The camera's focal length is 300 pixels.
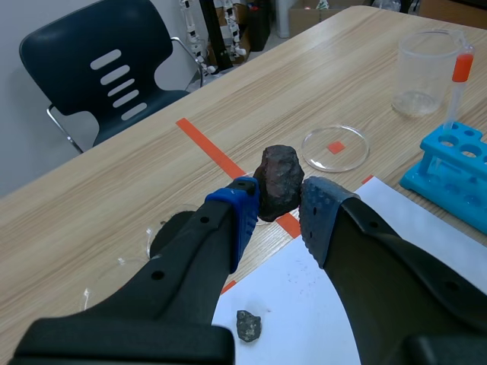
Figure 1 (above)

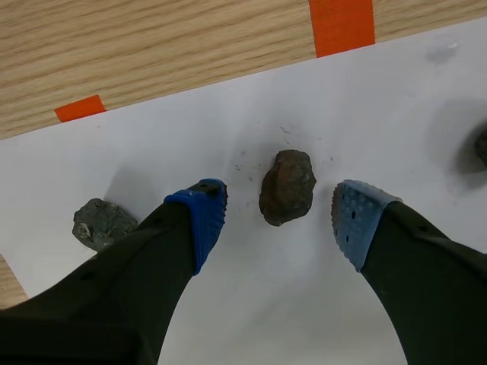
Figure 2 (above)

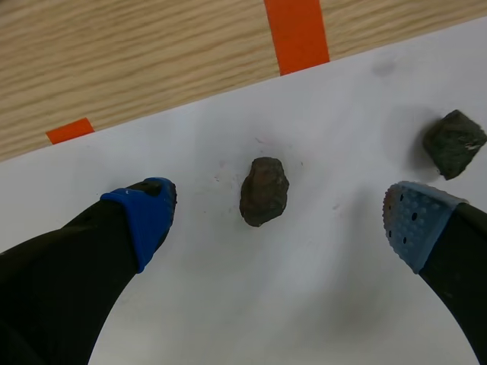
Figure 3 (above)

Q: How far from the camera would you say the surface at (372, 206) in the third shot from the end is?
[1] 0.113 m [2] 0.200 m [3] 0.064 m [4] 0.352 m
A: 4
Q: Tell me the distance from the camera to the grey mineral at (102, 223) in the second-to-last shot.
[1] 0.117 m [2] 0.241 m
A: 1
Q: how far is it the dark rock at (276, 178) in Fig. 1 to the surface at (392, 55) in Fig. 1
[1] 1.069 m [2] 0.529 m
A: 2
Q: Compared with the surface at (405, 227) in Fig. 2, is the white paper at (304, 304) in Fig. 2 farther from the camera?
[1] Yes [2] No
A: 1
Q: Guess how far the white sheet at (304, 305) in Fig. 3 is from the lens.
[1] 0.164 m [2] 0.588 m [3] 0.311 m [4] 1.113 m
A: 1
